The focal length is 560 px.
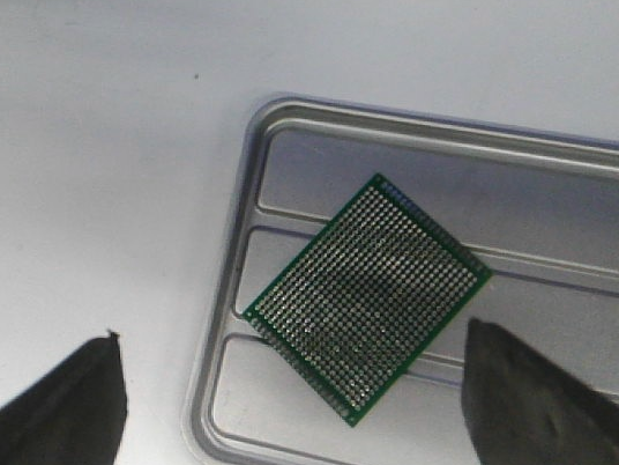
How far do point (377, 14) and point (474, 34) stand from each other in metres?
0.041

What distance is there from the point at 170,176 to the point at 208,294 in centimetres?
5.3

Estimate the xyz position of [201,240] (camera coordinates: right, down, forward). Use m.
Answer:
(-0.044, 0.003, 0.231)

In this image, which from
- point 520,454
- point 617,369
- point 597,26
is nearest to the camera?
point 520,454

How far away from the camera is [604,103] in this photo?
22.9cm

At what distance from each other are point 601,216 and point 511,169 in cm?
3.7

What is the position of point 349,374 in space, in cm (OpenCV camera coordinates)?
(1.5, 5.3, 21.5)

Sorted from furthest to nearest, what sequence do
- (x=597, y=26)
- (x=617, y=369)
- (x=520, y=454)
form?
(x=597, y=26), (x=617, y=369), (x=520, y=454)

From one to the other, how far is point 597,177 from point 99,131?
0.204m

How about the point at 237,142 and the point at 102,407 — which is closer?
the point at 102,407

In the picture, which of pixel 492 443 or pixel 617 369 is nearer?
pixel 492 443

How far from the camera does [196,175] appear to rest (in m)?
0.236

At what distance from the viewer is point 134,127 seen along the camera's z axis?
24.2 centimetres

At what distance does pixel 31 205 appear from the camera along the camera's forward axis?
0.238m

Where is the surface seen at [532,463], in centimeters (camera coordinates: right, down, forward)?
(3.5, 3.6, 9.1)

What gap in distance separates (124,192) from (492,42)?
0.545ft

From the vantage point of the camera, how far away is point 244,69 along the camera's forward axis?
243 mm

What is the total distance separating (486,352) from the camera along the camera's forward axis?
0.105m

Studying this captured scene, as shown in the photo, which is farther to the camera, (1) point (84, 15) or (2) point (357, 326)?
(1) point (84, 15)

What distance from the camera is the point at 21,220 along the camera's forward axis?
0.780ft

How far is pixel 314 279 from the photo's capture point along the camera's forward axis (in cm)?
22.2

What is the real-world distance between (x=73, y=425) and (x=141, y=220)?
0.151 metres

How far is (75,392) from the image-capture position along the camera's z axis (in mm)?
92
